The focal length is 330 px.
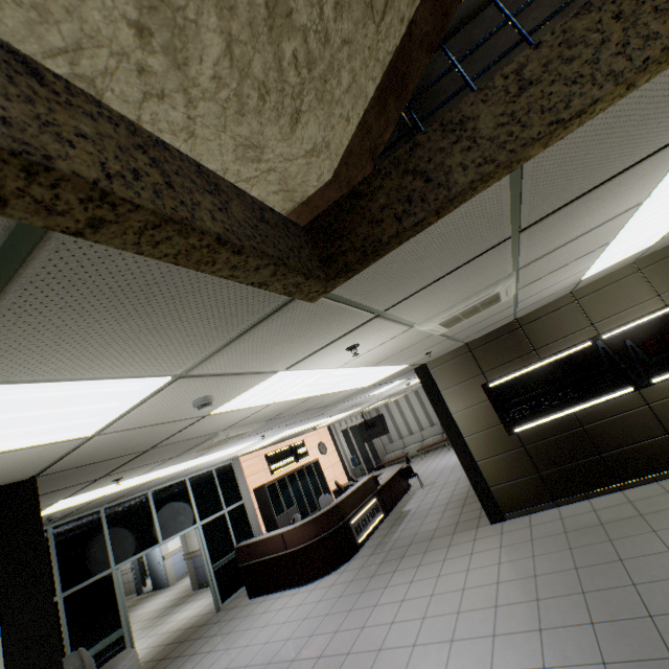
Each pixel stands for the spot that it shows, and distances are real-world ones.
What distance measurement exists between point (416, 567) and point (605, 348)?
5061mm

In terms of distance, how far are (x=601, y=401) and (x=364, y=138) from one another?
656 centimetres

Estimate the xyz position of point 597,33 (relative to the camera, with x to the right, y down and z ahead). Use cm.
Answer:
(81, -93, 103)

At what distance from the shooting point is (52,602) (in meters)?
2.51

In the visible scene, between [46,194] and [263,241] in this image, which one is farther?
[263,241]

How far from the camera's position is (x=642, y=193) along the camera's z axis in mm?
2389

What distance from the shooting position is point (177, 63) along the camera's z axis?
771 mm

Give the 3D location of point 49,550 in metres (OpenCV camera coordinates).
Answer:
(-5.39, 4.09, 6.33)

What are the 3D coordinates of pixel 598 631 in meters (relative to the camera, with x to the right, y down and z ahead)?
(2.53, 2.85, 3.20)

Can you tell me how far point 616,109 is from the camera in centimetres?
127

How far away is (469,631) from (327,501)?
22.7 feet

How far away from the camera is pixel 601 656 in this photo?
9.68ft

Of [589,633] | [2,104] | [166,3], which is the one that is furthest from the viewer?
[589,633]

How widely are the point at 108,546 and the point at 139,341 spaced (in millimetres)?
8187

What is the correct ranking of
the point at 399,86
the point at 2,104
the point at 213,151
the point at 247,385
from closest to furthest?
the point at 2,104 < the point at 213,151 < the point at 399,86 < the point at 247,385

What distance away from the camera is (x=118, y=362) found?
4.98 ft

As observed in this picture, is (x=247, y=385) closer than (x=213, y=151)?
No

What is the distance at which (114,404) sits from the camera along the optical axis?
77.9 inches

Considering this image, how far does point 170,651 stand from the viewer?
7062mm

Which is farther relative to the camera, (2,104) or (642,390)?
(642,390)

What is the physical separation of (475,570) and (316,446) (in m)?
9.99

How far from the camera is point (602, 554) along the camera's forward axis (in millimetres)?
4238

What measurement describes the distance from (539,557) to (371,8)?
624 cm
